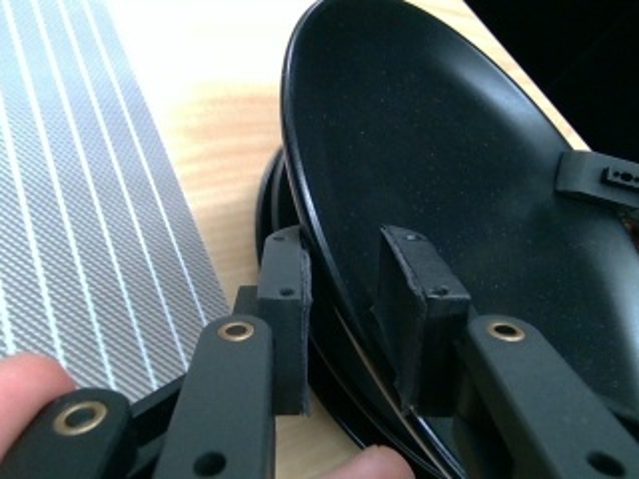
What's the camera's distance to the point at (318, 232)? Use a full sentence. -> Seen from the camera, the point at (318, 232) lies at a depth of 9.5 centimeters.
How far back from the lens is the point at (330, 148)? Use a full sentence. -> Measured from the camera, the point at (330, 148) is 16.1 centimeters away.
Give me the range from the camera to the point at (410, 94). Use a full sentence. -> The distance from the camera to the point at (410, 94) is 20.3 centimeters.
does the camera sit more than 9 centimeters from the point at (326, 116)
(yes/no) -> yes
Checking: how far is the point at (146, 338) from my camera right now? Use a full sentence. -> The point at (146, 338) appears at a camera distance of 15.7 centimeters.
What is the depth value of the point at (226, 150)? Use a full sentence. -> The point at (226, 150) has a depth from the camera of 22.6 centimeters.
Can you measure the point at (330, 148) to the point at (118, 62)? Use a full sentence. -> The 3D distance between the point at (330, 148) and the point at (118, 62) comes to 13.8 centimeters.
